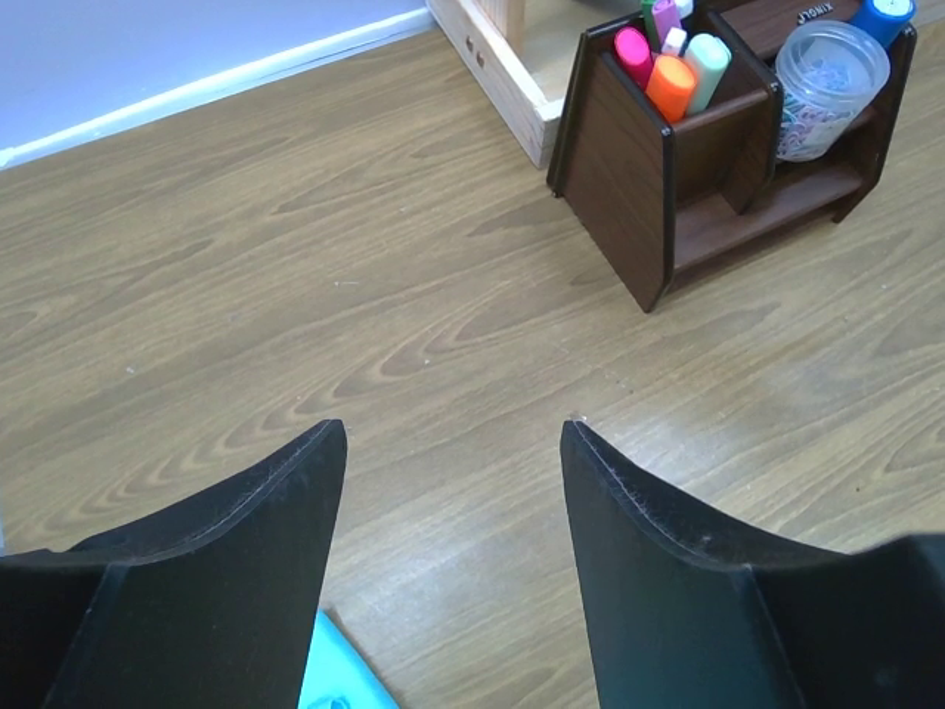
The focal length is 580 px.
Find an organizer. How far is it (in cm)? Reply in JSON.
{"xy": [671, 198], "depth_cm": 33.8}
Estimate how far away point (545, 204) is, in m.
0.459
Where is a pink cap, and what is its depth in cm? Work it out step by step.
Location: (631, 48)
Endpoints: (623, 30), (648, 81)
Span in pixels = √((648 − 623)² + (81 − 30)²) = 57 px
Physical span ≈ 3.2 cm
Distance = focal length × physical span ÷ span in pixels = 580 × 3.2 ÷ 57 = 32.6 cm
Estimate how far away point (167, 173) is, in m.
0.477
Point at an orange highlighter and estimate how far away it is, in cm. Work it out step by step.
Location: (671, 87)
Endpoints: (648, 81), (692, 95)
Span in pixels = √((692 − 648)² + (95 − 81)²) = 46 px
Physical span ≈ 2.5 cm
Distance = focal length × physical span ÷ span in pixels = 580 × 2.5 ÷ 46 = 31.5 cm
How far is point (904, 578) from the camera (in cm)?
3.5
